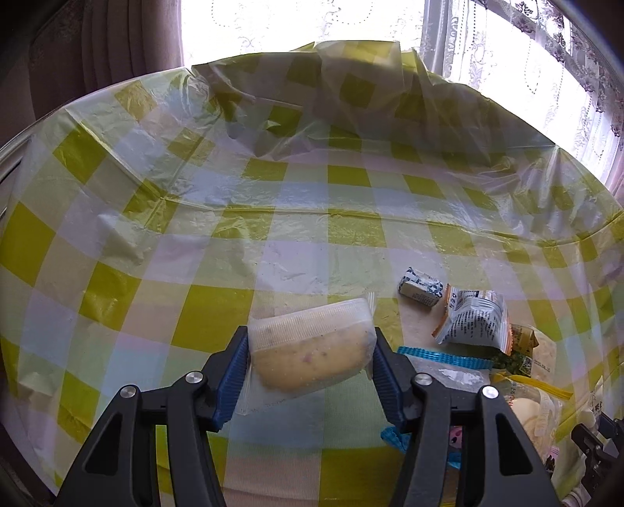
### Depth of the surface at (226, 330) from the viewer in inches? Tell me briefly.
Estimated at 6.4 inches.

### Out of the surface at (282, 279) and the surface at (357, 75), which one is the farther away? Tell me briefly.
The surface at (357, 75) is the farther one.

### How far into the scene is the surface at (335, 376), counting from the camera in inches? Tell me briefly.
Estimated at 3.8 inches.

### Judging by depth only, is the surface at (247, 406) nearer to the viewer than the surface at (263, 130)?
yes

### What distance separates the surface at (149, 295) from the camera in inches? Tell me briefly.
6.9 inches or so.

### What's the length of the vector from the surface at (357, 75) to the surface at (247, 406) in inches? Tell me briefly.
It's about 18.2 inches.

